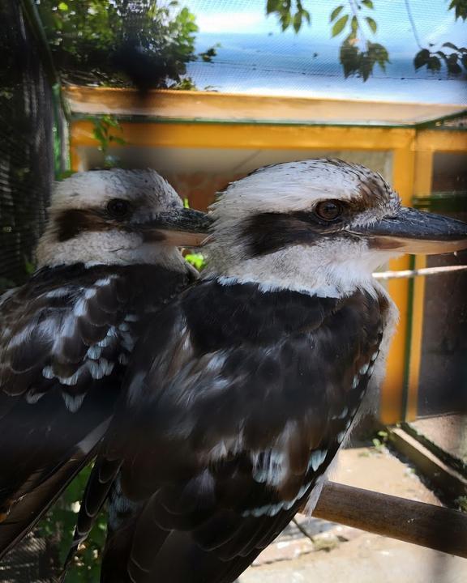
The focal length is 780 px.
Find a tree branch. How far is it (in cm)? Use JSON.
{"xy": [394, 517], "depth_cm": 38.7}
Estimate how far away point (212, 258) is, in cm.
38.1
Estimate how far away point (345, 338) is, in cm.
33.7
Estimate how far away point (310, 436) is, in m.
0.33
